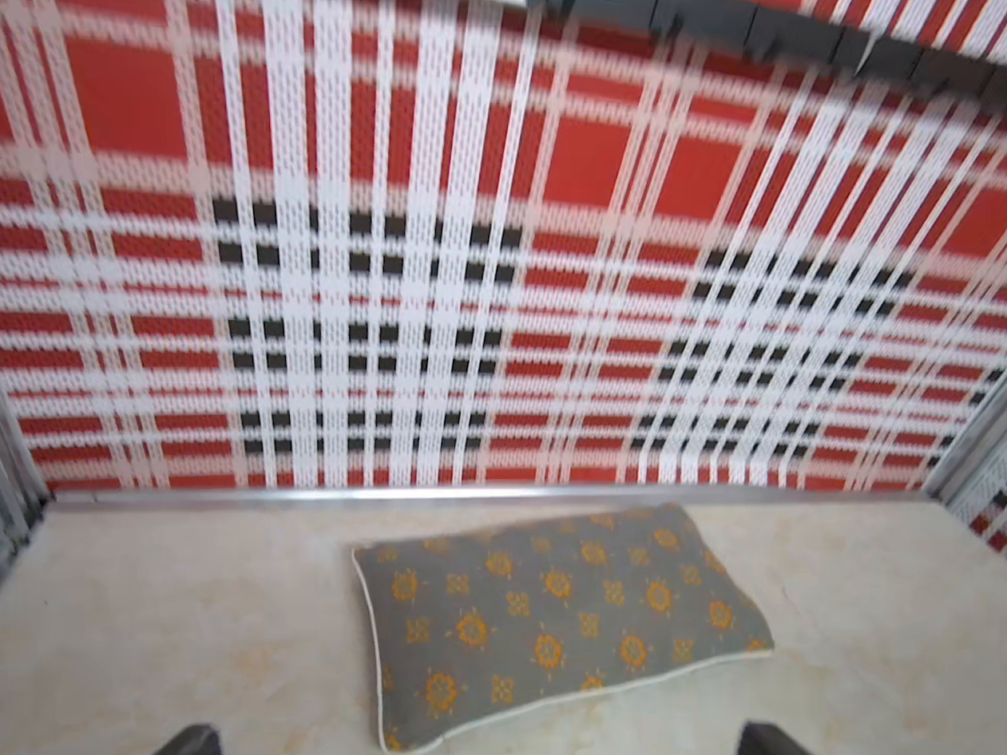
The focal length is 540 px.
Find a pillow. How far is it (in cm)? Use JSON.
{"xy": [545, 611], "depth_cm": 44.3}
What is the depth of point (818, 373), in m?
0.692
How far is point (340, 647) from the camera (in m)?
0.456
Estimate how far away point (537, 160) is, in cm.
47.3
